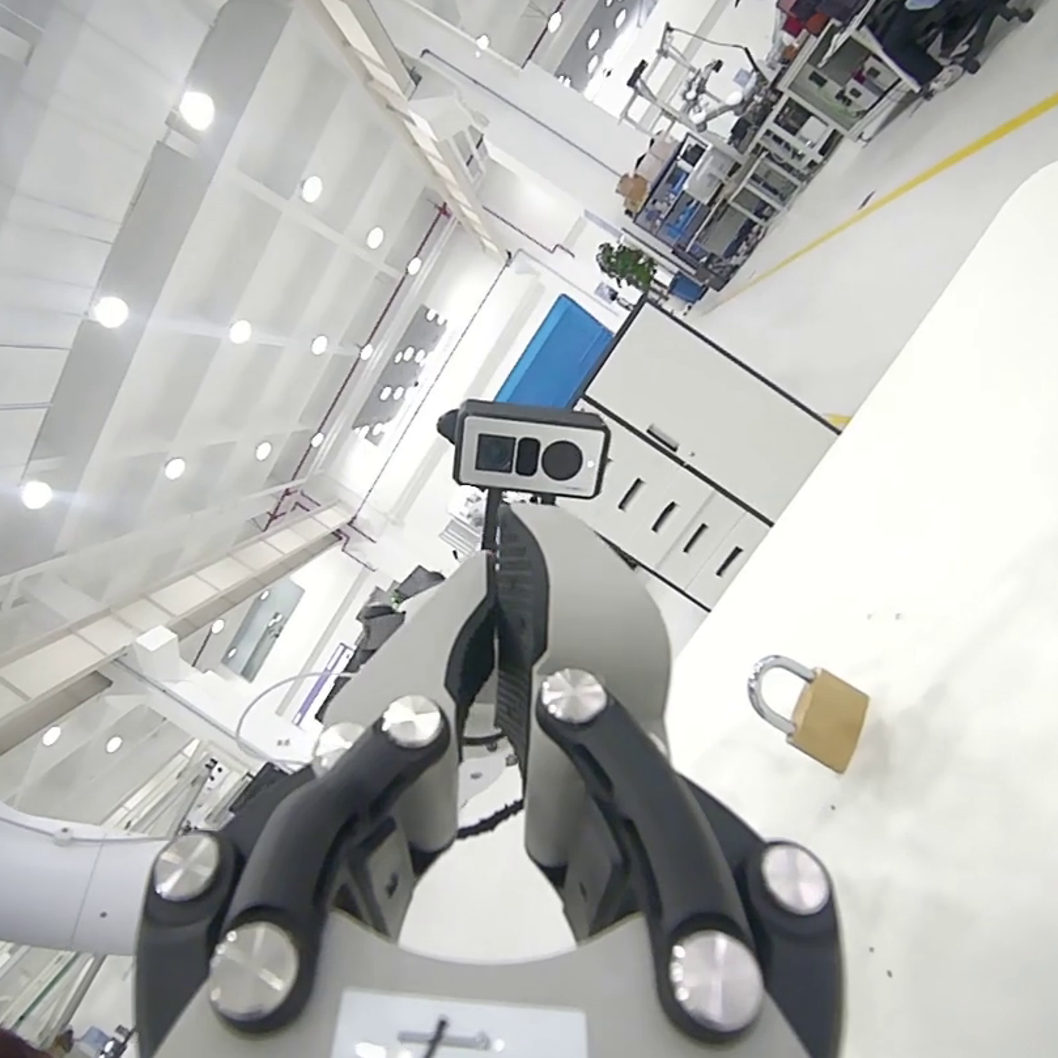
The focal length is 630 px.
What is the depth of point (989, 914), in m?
0.197
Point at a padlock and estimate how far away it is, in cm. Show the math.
Pixel: (825, 710)
Endpoints: (787, 741), (826, 671)
Size in the image = √((826 - 787)² + (741 - 671)²) = 80 px
Real size ≈ 4.2 cm
Depth = focal length × real size / size in the image = 630 × 4.2 / 80 = 33.1 cm
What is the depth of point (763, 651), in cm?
45.2
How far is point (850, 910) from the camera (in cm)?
25.4
